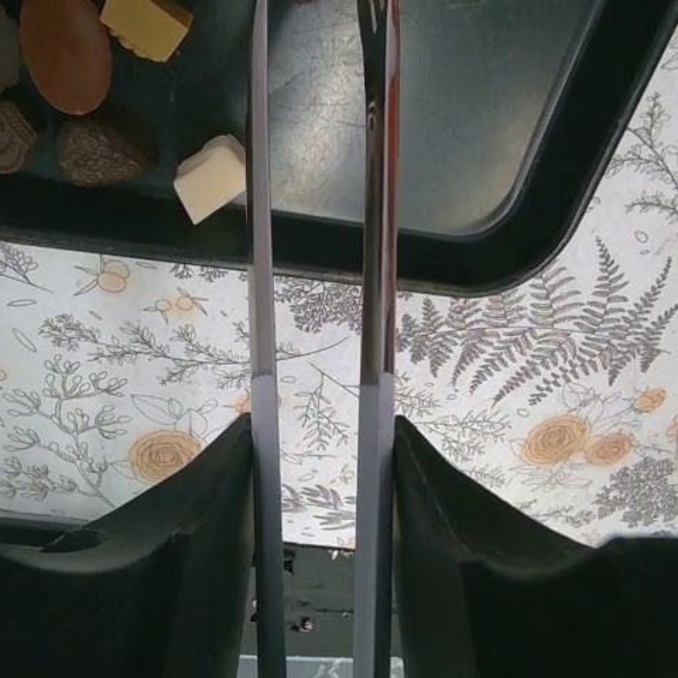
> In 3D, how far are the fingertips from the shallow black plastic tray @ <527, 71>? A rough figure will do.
158 mm
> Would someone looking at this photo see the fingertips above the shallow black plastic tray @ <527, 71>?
no
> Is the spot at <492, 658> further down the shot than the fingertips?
yes
